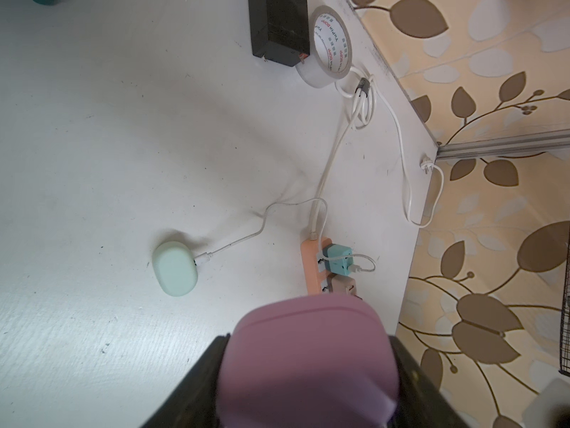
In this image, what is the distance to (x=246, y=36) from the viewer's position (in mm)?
337

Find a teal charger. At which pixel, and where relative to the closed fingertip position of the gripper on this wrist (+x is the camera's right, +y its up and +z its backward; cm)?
(340, 264), offset (8.1, -2.5, -28.1)

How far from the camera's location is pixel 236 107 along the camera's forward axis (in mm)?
334

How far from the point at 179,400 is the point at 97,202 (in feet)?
0.835

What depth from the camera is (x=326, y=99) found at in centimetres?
42.9

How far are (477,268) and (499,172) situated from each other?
0.269 metres

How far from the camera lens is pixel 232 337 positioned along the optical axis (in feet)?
0.266

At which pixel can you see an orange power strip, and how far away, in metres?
(311, 267), 0.404 metres

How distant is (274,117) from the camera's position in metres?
0.369

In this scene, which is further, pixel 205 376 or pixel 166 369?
pixel 166 369

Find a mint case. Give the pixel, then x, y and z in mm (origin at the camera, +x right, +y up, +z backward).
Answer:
(174, 269), at (-121, -57, -278)

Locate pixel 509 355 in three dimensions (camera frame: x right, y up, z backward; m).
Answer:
(0.514, -0.302, -0.500)

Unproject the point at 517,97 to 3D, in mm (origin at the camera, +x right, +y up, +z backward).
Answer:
(544, 254, -507)

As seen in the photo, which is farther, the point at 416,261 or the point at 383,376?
the point at 416,261

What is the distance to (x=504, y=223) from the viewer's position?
0.586 m

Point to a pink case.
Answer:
[309,356]

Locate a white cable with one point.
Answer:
(239, 241)

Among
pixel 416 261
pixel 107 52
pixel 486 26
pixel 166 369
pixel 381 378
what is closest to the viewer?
pixel 381 378

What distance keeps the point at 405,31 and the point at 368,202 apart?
343 millimetres

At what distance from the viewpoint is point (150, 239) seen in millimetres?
286

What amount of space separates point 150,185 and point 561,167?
34.77 inches

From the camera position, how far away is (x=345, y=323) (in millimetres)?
74
